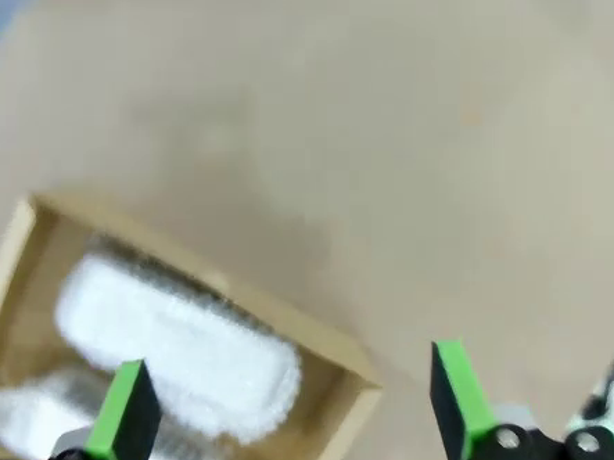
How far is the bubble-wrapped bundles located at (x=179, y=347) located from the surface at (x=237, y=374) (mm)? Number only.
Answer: 39
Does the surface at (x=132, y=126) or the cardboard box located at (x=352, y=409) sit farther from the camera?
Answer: surface at (x=132, y=126)
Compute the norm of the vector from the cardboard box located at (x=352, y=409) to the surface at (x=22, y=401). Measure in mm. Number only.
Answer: 213
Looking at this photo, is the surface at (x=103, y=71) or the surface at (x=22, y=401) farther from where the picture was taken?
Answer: surface at (x=103, y=71)
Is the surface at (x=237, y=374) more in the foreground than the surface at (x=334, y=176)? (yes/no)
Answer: yes
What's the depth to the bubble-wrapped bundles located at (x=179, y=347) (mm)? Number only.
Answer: 287
